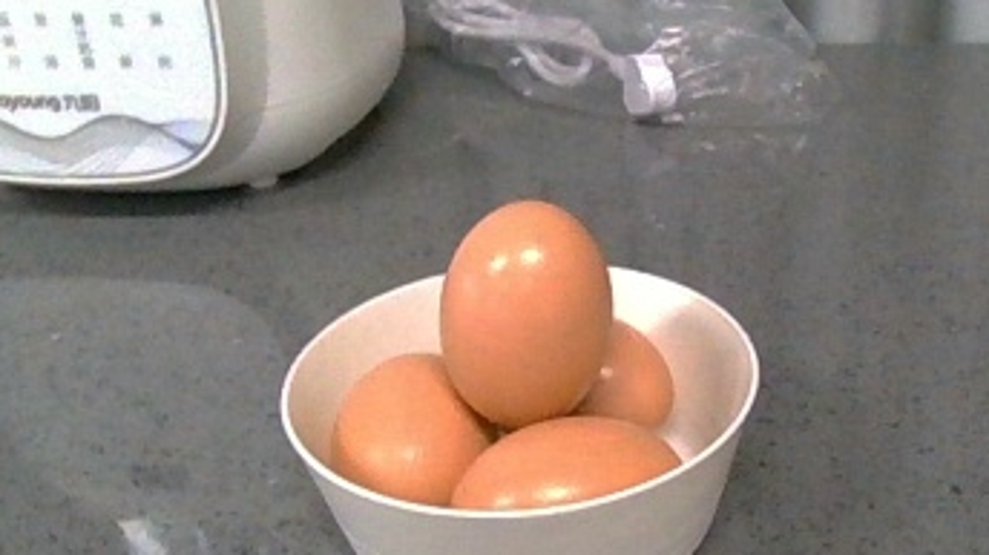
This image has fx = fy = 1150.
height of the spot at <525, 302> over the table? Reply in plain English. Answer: It's 7.2 cm up.
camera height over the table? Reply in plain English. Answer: The camera is at 19.5 cm.
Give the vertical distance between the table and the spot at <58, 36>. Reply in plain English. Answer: Its height is 8.4 cm.
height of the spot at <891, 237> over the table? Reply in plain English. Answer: Its height is 0.0 cm.
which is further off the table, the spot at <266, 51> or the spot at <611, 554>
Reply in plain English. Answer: It's the spot at <266, 51>.
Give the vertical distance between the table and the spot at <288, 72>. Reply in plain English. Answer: It's 6.0 cm up.
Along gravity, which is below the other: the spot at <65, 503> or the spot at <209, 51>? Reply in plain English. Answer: The spot at <65, 503> is lower.
